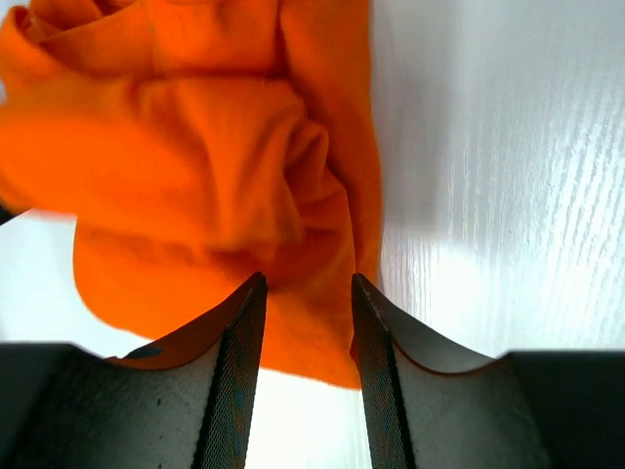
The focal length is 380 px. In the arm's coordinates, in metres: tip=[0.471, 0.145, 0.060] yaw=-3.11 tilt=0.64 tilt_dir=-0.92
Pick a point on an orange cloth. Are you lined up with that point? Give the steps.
Orange cloth: at (200, 129)
Where the gripper would land if it went straight down: (309, 277)
Offset right in the image ≈ -0.034 m
Offset up in the image ≈ 0.057 m
Image right, in the arm's axes = (cos(yaw), sin(yaw)) = (cos(-3.11), sin(-3.11)) = (-1.000, -0.032)
Image up, in the arm's axes = (-sin(yaw), cos(yaw)) = (0.032, -1.000)
Move = offset right · image right + offset up · image up = -0.034 · (-1.000, -0.032) + 0.057 · (0.032, -1.000) = (0.036, -0.056) m
Goal = tip + move = (0.471, 0.145) + (0.036, -0.056) = (0.507, 0.089) m
Length of the move = √(0.036² + (-0.056)²) = 0.067 m
Lined up (within 0.02 m)? 0.067 ≥ 0.02, so no
